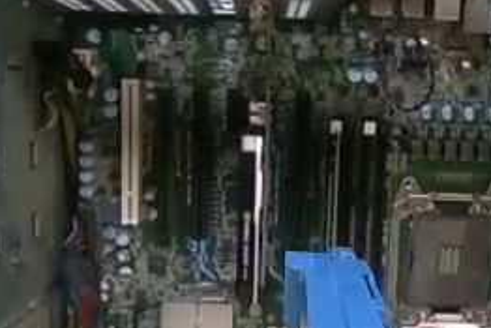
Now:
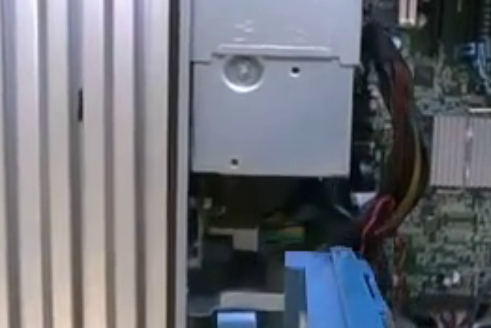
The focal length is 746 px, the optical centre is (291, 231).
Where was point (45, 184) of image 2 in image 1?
out of view
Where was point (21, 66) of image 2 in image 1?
out of view
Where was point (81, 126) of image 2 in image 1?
out of view
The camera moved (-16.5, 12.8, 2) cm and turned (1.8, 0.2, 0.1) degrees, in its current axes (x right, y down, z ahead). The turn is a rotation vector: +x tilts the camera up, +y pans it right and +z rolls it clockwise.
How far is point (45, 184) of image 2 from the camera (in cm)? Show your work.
Same point in image 1: out of view, so can't triangulate
Estimated depth ≈ 47.6 cm
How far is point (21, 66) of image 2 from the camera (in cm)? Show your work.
Same point in image 1: out of view, so can't triangulate
Estimated depth ≈ 46.1 cm
